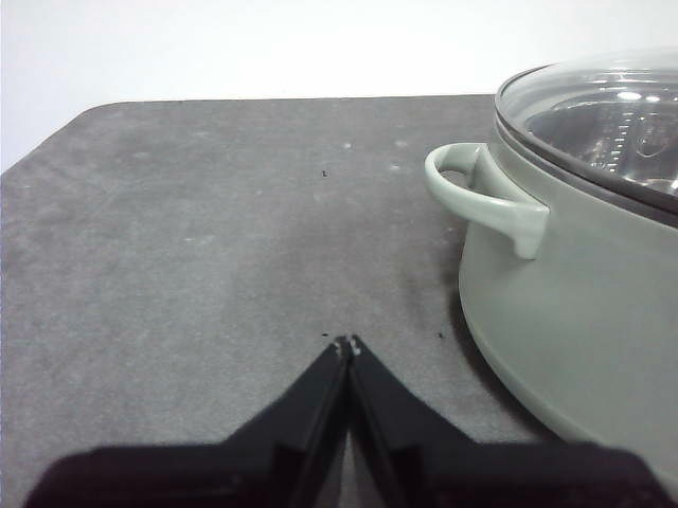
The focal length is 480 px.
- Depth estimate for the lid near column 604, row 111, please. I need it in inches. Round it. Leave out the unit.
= 12
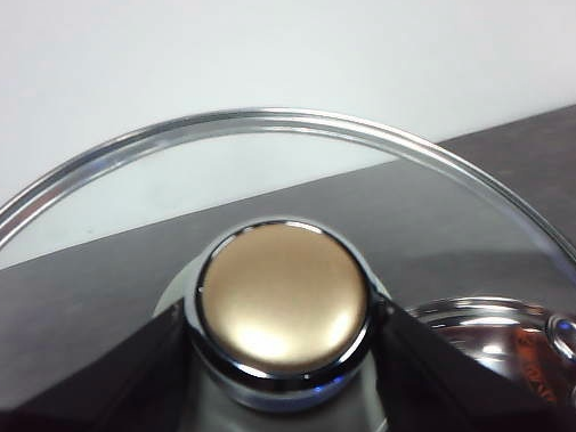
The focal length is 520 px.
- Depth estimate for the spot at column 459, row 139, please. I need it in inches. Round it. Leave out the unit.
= 35
